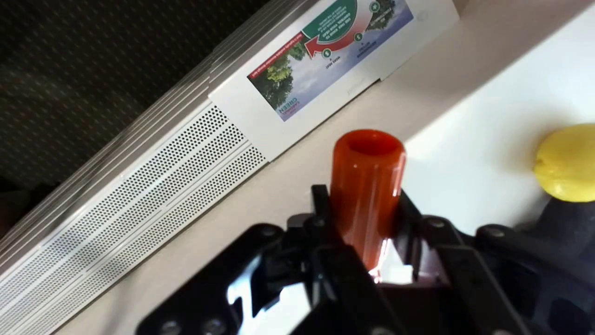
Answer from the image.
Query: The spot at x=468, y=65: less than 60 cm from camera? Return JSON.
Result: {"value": true}
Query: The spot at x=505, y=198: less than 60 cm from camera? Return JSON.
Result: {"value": true}
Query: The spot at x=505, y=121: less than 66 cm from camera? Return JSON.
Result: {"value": true}
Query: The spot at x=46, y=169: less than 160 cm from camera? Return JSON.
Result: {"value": true}
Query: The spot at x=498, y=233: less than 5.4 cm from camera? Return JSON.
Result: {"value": false}
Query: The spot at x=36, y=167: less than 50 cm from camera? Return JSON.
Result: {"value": false}
